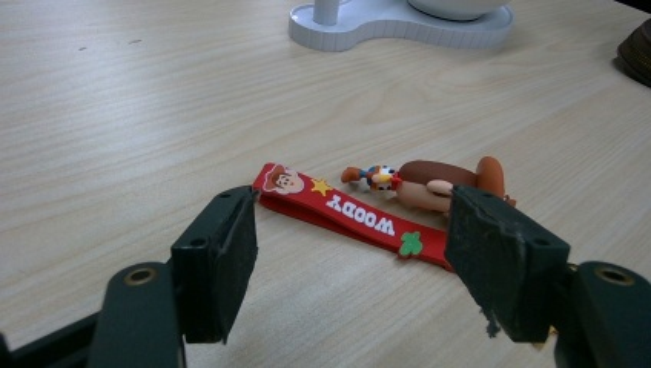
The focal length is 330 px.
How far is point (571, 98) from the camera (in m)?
0.262
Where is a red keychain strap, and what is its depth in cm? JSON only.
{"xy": [300, 195], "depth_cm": 14.5}
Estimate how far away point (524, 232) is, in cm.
6.9
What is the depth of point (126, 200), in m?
0.146
